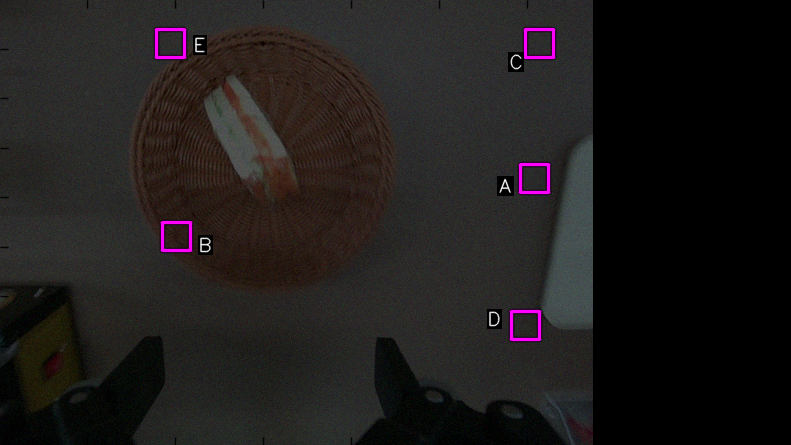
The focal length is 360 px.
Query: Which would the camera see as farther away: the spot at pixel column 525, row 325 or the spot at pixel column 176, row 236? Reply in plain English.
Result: My answer is the spot at pixel column 525, row 325.
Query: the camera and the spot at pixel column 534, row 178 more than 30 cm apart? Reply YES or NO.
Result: YES.
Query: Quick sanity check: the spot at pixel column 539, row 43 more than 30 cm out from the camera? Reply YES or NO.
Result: YES.
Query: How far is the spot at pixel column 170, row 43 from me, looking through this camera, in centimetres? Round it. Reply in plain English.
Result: The spot at pixel column 170, row 43 sits about 41 cm away.
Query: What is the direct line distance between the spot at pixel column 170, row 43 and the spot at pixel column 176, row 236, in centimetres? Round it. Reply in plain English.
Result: Somewhere around 23 cm.
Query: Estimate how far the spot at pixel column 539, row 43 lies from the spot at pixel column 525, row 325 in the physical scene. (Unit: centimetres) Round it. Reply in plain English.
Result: 37 cm or so.
